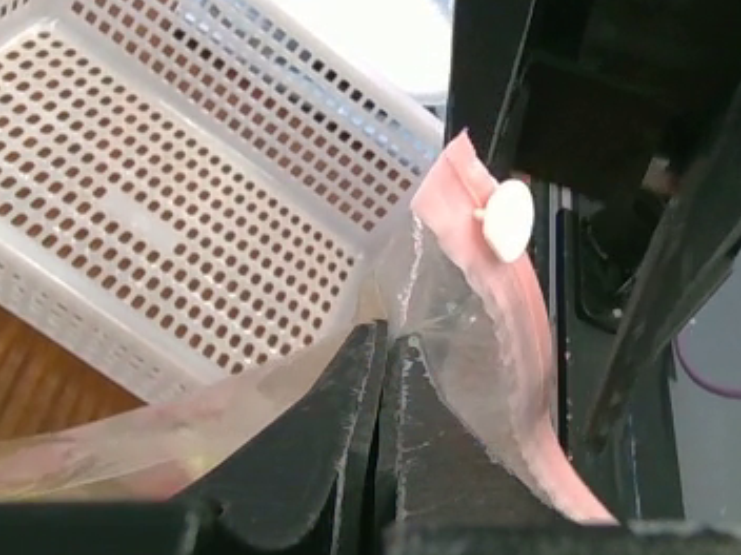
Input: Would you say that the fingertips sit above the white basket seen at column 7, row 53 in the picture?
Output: No.
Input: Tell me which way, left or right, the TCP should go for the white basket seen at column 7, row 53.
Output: My answer: left.
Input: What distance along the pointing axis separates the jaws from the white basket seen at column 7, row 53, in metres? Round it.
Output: It's 0.32m.
